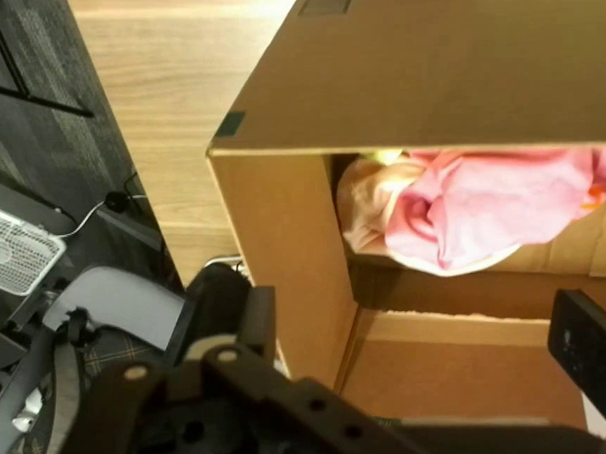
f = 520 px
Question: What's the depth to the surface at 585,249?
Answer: around 58.1 cm

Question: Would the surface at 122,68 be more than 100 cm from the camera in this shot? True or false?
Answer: false

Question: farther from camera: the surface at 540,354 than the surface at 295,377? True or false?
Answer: true

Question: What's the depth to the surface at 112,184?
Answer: around 177.3 cm

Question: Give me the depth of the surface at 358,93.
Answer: around 28.9 cm

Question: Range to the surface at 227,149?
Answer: around 26.9 cm

